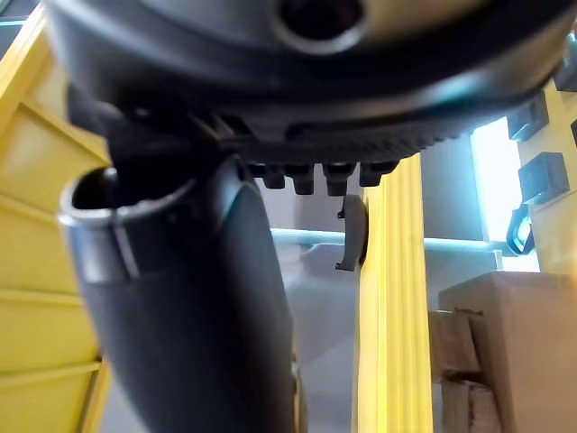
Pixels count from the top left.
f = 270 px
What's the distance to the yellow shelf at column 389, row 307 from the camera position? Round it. Roughly 30 centimeters.
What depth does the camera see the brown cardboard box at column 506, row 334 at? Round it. Roughly 46 centimeters.
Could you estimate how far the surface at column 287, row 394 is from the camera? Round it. Looks like 8 centimeters.
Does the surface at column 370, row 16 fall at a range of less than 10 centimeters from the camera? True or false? True
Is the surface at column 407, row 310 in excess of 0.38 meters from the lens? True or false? False
